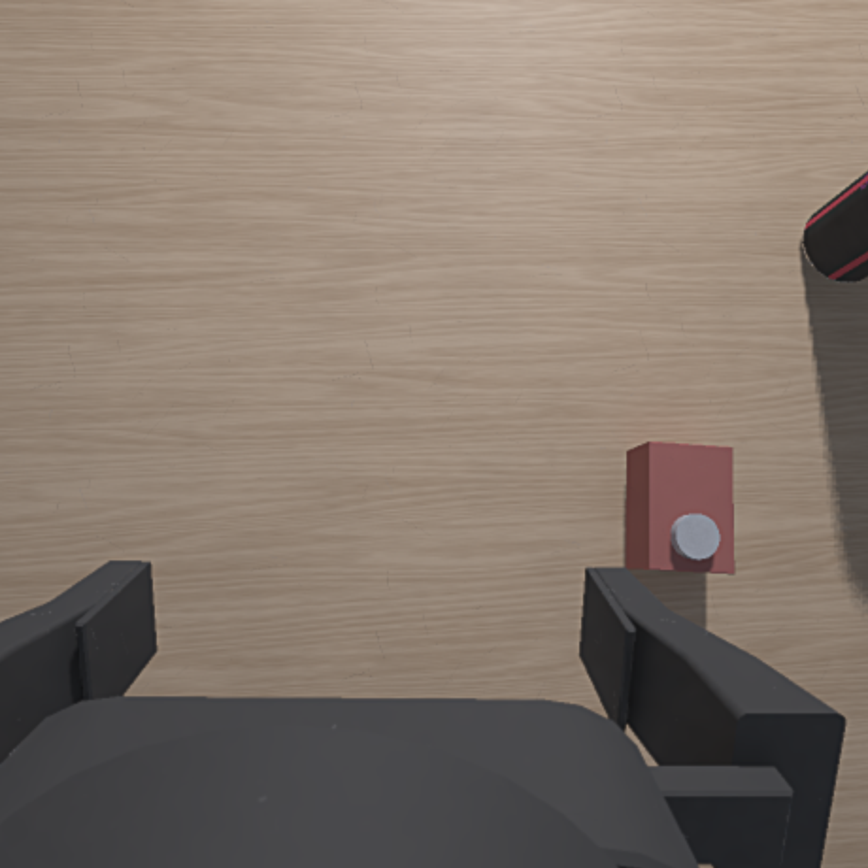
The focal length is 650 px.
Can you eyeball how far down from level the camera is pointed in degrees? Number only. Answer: 79
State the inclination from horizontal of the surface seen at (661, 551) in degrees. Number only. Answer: 1
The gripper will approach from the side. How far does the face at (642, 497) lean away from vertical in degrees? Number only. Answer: 2
